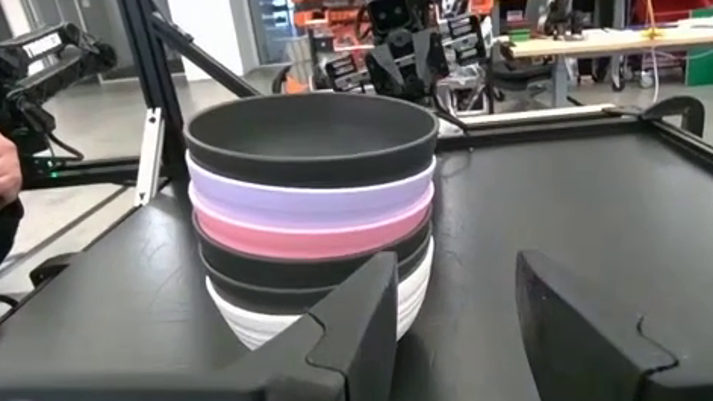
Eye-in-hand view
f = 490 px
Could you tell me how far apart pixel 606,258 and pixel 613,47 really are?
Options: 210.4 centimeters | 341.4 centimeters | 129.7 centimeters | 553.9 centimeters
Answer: 210.4 centimeters
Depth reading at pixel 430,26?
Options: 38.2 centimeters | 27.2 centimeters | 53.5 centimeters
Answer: 53.5 centimeters
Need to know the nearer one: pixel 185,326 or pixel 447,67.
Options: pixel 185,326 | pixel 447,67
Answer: pixel 185,326
